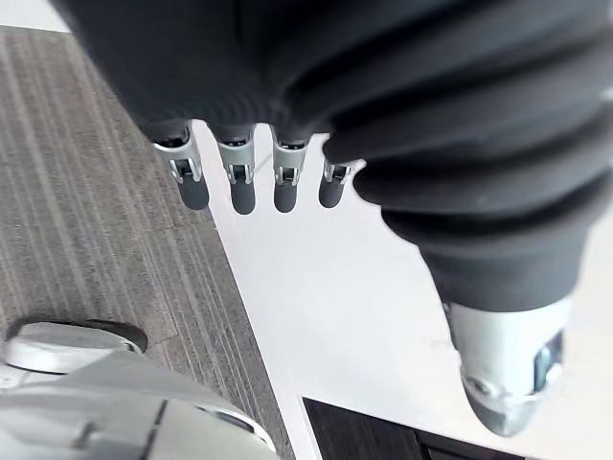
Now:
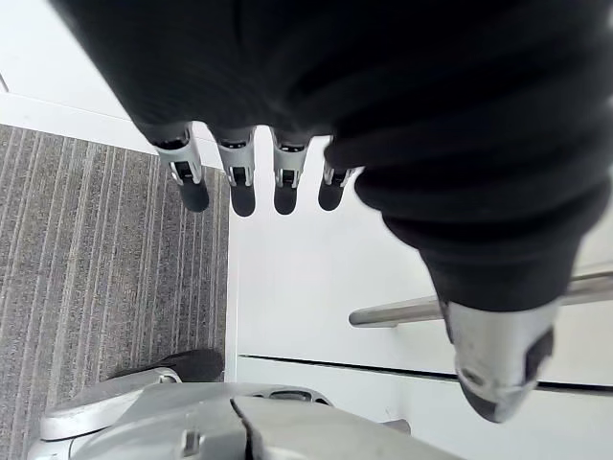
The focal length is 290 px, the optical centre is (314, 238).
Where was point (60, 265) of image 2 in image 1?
[24, 155]
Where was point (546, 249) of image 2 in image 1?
on the gripper
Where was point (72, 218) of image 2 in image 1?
[13, 107]
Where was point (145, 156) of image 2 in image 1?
[60, 34]
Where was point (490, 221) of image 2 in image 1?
on the gripper
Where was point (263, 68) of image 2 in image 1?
on the gripper
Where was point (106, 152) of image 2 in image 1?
[19, 35]
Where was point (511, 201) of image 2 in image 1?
on the gripper
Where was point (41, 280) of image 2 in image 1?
[11, 171]
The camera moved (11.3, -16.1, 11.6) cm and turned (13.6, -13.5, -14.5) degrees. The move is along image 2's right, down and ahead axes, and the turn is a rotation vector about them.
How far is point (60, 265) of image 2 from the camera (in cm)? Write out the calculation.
In image 1: (24, 155)
Lens distortion: small
With the camera's turn undone = (24, 155) rotated by (-13.6, 13.5, 14.5) degrees = (161, 186)
Disparity in x = 161 - 60 = 101 px
Pixels from centre = 161 - 314 = -153 px
Depth = (focal length × move right - pixels from centre × move ahead) / disparity = (290 × 11.3 - (-153) × 11.6) / 101 = (3277 - (-1774.8)) / 101 = 5051.8 / 101 = 50.0 cm
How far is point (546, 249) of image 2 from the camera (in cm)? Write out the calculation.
In image 1: it moves with the camera, so can't triangulate
Depth by eye ≈ 5.3 cm
